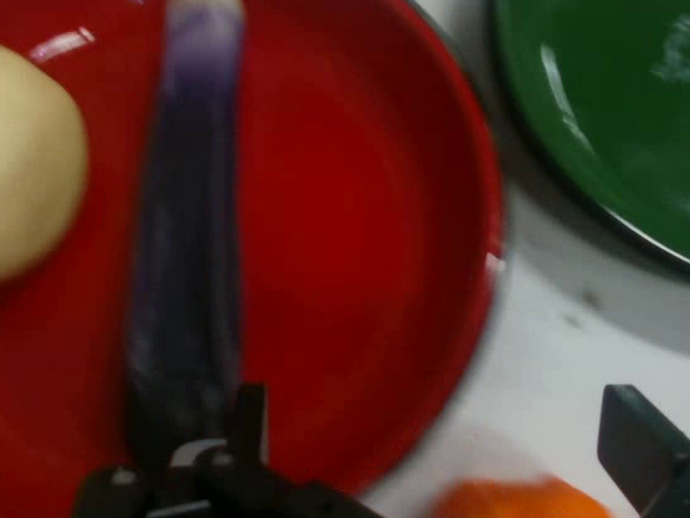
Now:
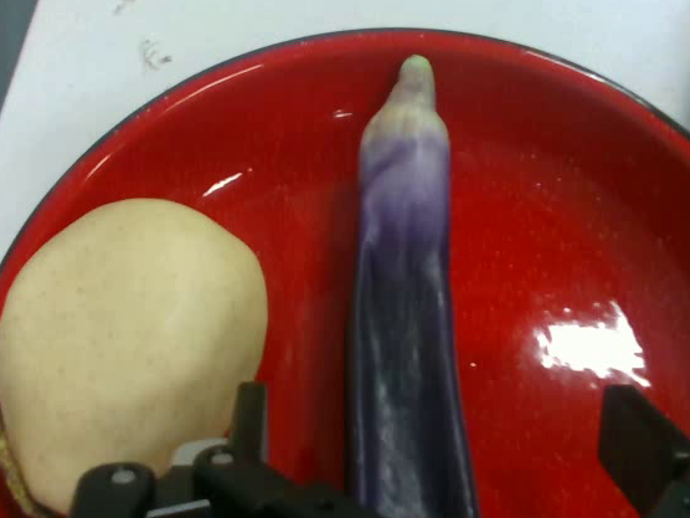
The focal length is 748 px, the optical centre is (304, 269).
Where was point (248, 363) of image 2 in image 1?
[63, 186]
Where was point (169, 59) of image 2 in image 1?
out of view
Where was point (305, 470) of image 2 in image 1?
[118, 280]
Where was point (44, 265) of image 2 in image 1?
out of view
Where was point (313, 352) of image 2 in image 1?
[131, 189]
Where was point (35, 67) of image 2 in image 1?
out of view
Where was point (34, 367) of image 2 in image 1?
out of view
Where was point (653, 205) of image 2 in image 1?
[403, 74]
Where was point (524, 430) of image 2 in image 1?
[292, 251]
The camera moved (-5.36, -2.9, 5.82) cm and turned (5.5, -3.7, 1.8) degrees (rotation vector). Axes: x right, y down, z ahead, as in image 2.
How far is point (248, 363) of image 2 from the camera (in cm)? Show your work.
In image 1: (63, 186)
Lens distortion: small
Corrected for the turn = (63, 186) rotated by (-5.5, 3.7, -1.8) degrees = (115, 266)
Parallax in x = 115 − 248 = -133 px
Pixels from centre = 115 − 304 = -189 px
Depth = (focal length × move right − pixels from centre × move ahead) / parallax = (748 × (-5.36) − (-189) × 5.82) / (-133) = (-4009.28 − (-1099.98)) / (-133) = -2909.3 / (-133) = 21.9 cm
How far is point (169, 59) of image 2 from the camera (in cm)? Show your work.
In image 1: out of view, so can't triangulate
Estimated depth ≈ 30.7 cm
